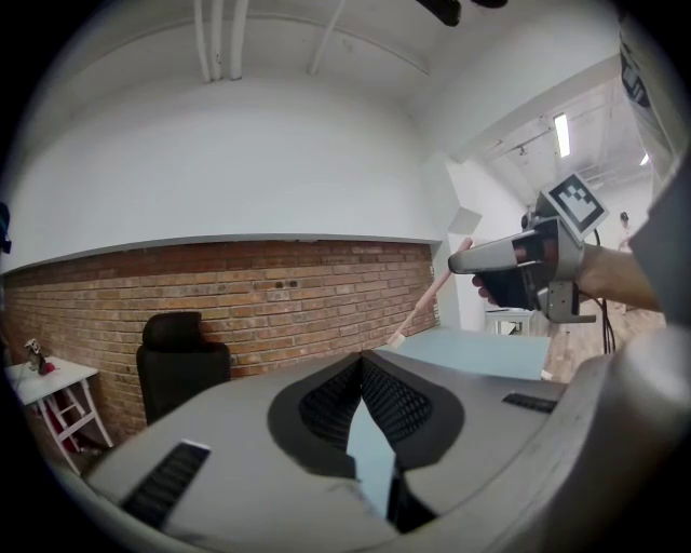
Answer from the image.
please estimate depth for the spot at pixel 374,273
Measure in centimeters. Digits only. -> 100.3
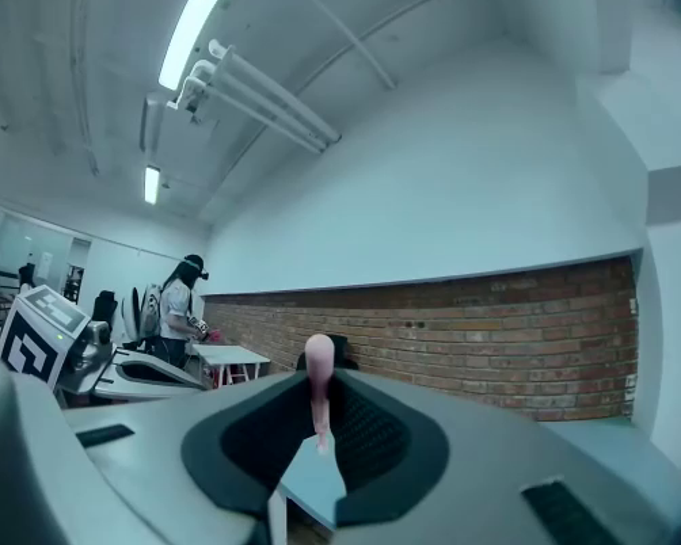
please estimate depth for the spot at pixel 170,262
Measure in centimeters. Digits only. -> 332.2
